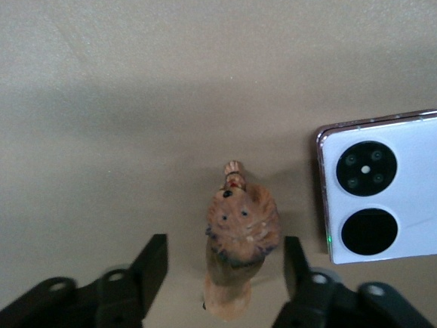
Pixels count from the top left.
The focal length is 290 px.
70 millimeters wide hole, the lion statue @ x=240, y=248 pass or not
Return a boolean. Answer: true
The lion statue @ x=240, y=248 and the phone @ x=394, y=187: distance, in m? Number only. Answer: 0.097
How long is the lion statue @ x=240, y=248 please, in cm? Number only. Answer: 7.7
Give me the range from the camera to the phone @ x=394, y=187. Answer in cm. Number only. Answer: 15.7
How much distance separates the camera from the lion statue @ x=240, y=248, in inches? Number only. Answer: 4.2
